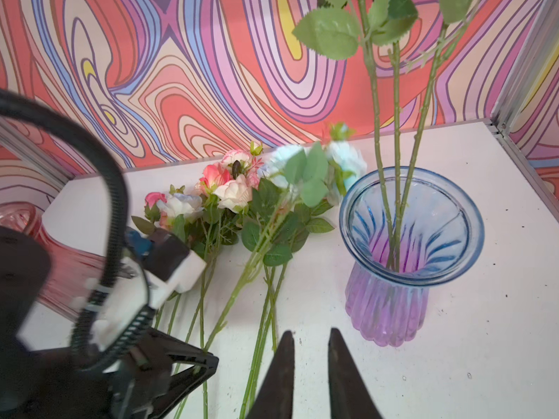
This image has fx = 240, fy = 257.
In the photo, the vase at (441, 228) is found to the right of the gripper.
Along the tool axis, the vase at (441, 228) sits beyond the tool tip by 104 mm.
